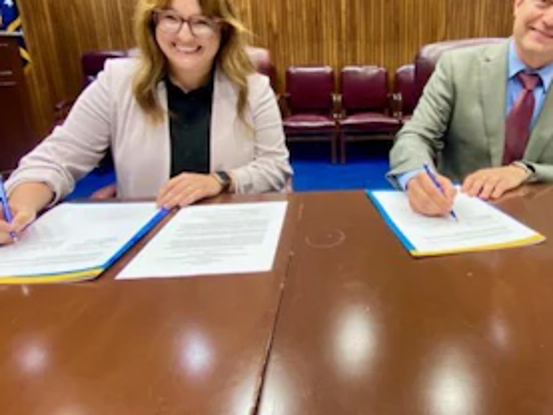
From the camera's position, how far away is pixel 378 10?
14.9 ft

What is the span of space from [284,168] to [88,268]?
76 cm

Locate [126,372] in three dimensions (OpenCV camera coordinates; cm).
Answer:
(-15, 16, 57)

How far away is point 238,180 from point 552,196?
2.46 feet

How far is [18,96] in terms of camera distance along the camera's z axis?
223cm

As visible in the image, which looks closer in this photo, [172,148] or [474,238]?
[474,238]

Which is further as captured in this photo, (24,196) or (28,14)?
(28,14)

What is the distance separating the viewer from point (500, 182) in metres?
1.06

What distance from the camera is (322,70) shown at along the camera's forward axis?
4.55 m

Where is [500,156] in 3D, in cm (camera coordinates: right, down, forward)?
(69, -16, 148)

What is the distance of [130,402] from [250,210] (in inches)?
22.1

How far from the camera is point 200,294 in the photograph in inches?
28.0

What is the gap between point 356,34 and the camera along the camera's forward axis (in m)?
4.65

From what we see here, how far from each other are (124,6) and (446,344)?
4984 millimetres

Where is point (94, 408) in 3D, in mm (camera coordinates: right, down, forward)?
(-161, 180, 519)

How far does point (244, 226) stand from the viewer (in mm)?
955

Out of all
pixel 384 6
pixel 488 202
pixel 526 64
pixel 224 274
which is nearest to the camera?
pixel 224 274

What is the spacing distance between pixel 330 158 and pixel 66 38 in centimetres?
278

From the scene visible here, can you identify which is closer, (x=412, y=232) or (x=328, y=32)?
(x=412, y=232)

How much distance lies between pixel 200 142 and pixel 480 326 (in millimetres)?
1094

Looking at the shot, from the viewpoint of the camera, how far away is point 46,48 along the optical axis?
5.08m

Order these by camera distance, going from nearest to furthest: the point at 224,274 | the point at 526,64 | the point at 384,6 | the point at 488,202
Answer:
1. the point at 224,274
2. the point at 488,202
3. the point at 526,64
4. the point at 384,6

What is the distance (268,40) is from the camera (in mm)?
4781
